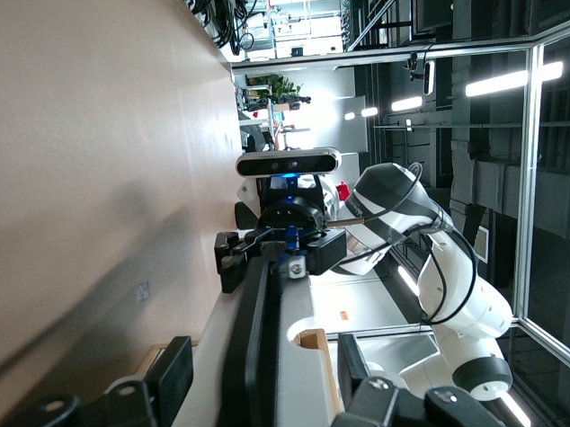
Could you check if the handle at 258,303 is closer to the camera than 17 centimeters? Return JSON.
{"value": false}
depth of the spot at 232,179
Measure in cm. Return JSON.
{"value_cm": 114.7}
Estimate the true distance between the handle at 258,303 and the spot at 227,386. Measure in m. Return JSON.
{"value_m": 0.073}
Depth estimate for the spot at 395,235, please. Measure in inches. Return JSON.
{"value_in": 20.1}
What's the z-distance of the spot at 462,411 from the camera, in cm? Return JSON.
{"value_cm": 9.5}
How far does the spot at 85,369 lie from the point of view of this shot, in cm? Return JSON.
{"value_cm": 28.2}
